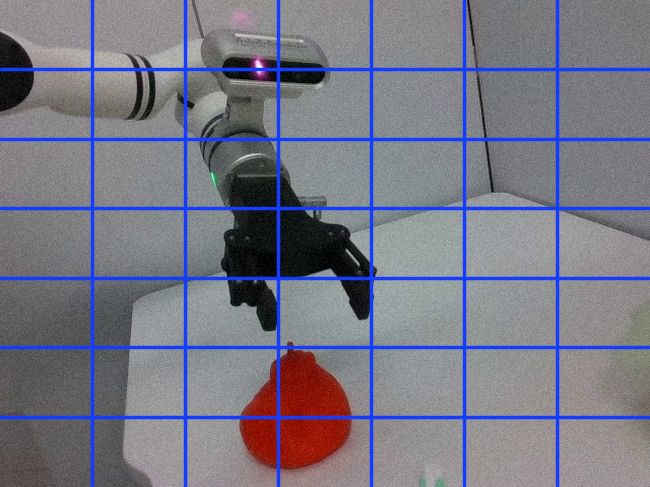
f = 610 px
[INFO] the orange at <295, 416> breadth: 7.4 cm
